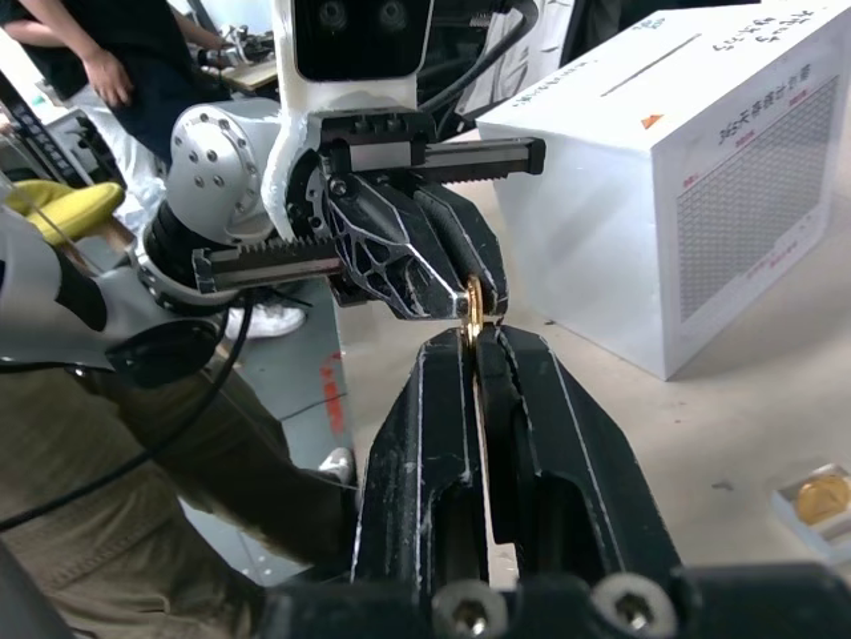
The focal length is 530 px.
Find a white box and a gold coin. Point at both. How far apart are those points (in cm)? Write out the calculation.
White box: pixel (681, 192), depth: about 25.2 cm
Gold coin: pixel (822, 499), depth: about 21.0 cm
Difference across the image: about 14.0 cm
Depth difference = 25.2 - 21.0 = 4.2 cm
Straight-line distance = sqrt(difference across the image^2 + depth difference^2) = sqrt(14.0^2 + 4.2^2) = 14.6 cm
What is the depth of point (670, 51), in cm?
31.2
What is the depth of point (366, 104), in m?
0.18
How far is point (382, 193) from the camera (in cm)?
14.9
